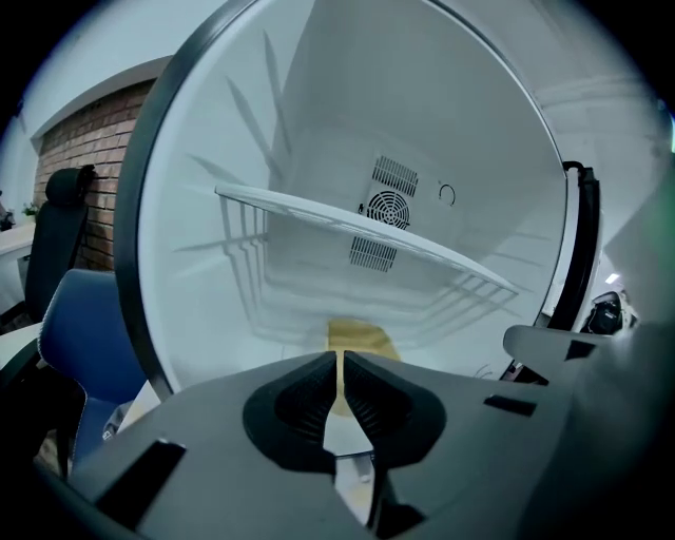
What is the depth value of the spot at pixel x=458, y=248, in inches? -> around 11 inches
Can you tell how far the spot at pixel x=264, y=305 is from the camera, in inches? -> around 10 inches
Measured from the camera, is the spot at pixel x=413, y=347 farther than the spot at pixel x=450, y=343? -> yes
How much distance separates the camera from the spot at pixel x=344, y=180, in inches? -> around 9 inches
